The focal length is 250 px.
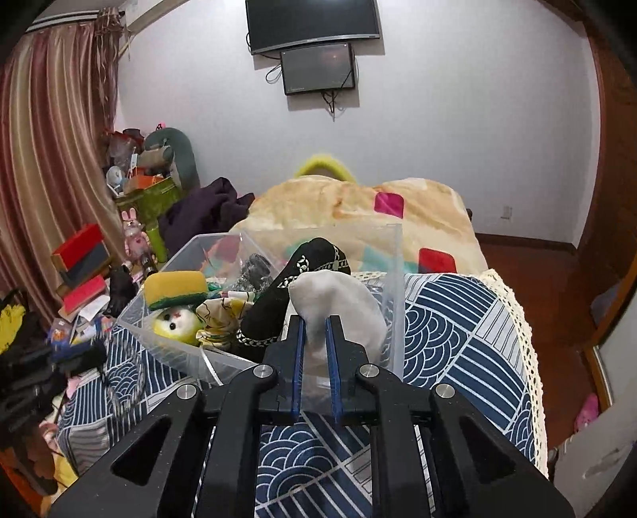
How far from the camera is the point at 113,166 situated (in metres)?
1.344

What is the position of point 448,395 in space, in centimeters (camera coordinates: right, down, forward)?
(4.4, 4.2, 6.1)

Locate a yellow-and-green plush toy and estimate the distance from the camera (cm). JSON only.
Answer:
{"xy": [177, 303], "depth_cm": 20.2}

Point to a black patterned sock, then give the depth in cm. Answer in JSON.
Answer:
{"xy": [270, 310], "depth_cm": 15.7}

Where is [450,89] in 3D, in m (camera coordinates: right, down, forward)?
(0.792, -0.988, 0.955)

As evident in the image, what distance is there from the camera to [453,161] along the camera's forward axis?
1204mm

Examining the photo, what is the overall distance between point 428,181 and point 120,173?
1.987m

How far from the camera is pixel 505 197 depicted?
1.218 m

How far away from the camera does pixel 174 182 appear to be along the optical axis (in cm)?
144.0

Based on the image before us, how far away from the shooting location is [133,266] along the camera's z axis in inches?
36.95

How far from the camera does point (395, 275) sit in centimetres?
16.6

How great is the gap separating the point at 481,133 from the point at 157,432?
167.7 cm

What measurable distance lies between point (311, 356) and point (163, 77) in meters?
2.068

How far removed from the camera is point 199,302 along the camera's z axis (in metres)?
0.220

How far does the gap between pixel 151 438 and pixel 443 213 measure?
0.744 meters

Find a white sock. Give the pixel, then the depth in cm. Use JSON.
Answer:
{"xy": [338, 303], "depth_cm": 12.0}

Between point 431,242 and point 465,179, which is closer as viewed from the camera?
point 431,242

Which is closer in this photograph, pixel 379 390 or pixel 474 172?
pixel 379 390

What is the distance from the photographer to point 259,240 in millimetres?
281

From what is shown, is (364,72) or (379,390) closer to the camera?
(379,390)
